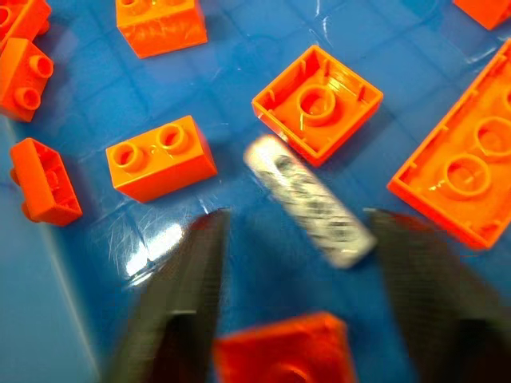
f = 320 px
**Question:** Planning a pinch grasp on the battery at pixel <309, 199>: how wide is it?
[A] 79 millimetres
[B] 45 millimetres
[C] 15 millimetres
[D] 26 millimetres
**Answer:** [C]

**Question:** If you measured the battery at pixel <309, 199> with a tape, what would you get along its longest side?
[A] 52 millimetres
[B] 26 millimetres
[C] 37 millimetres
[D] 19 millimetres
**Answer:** [A]

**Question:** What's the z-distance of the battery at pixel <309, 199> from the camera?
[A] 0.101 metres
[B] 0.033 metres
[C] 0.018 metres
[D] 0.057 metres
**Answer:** [A]

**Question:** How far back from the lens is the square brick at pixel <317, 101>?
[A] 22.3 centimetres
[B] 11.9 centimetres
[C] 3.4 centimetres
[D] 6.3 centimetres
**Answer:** [B]

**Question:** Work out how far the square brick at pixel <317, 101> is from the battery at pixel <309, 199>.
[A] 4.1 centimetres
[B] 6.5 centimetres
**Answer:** [A]

